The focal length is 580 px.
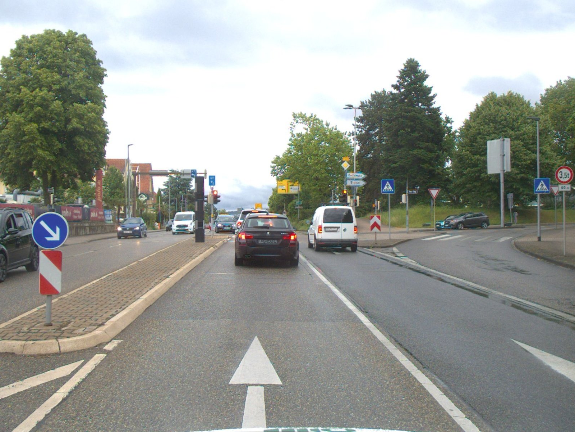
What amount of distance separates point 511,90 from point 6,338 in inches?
2900

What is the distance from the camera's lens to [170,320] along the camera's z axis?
316 inches

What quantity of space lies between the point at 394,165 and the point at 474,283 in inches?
2424

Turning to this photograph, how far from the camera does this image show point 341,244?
24116mm

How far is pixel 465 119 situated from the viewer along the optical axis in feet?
240

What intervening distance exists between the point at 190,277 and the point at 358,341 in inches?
270

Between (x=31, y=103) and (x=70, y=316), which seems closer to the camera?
(x=70, y=316)

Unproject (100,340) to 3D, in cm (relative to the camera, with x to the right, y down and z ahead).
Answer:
(-210, 133, 649)

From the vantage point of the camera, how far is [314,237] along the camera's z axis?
965 inches

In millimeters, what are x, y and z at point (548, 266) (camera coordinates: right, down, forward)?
(7858, 1456, 17597)

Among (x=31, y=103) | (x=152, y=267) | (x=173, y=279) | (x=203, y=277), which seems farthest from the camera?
(x=31, y=103)

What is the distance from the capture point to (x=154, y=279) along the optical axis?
1156 cm

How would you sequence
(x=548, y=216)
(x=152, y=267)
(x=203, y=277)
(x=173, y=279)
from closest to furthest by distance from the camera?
(x=173, y=279), (x=203, y=277), (x=152, y=267), (x=548, y=216)

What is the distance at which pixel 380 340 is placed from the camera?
709 centimetres

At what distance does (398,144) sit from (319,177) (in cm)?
1532

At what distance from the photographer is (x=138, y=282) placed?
11173 millimetres

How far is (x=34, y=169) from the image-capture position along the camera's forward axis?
49.0 m

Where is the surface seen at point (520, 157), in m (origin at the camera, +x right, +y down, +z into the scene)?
(26.45, -6.38, 66.36)

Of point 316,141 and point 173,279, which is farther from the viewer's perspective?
point 316,141

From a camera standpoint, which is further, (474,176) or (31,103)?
(474,176)

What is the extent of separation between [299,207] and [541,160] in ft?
97.2

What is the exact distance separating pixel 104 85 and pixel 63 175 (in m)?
9.52

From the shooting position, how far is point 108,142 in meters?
53.0
